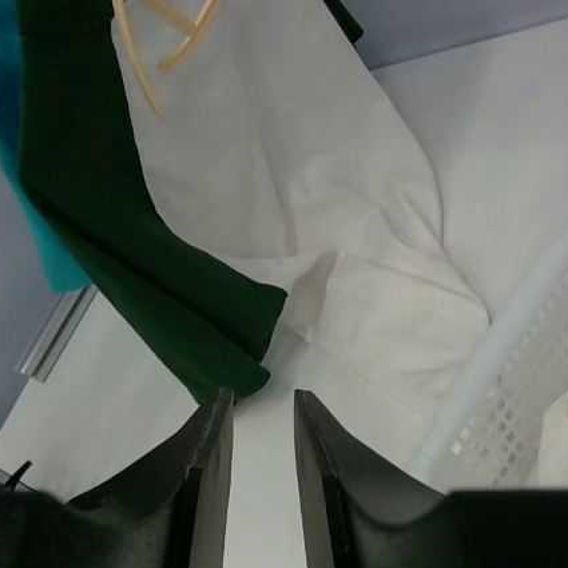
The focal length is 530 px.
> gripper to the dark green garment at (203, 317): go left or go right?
Left
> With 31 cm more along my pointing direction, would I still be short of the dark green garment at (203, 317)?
No
